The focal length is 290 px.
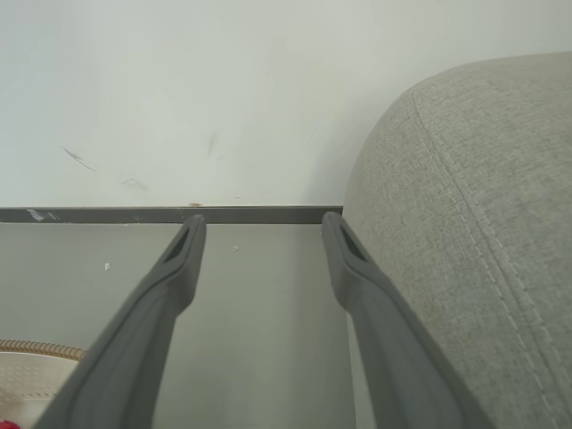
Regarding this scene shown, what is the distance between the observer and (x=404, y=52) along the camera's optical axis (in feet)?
1.082

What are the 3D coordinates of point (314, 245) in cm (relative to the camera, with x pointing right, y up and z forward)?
(4.8, -5.4, 52.1)

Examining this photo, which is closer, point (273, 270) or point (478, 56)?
point (478, 56)

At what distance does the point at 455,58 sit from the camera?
1.094 feet

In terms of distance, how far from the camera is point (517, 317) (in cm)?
11.4

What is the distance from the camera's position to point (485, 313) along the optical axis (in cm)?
12.4

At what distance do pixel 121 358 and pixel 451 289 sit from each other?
13.6 centimetres

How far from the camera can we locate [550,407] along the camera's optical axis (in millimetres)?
95

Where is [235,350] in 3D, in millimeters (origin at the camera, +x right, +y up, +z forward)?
(-72, -191, 411)

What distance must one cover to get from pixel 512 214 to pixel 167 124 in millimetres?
401

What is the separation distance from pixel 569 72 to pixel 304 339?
0.375 m

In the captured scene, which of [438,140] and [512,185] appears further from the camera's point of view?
[438,140]

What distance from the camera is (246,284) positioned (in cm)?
47.7

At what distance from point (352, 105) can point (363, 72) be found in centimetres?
4.2

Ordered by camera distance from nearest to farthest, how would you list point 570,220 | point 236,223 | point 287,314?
1. point 570,220
2. point 287,314
3. point 236,223

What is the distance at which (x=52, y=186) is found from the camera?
1.699ft

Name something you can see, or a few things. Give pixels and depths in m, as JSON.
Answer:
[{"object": "dark skirting board", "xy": [104, 215], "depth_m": 0.567}]

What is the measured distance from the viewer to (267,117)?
1.290 ft
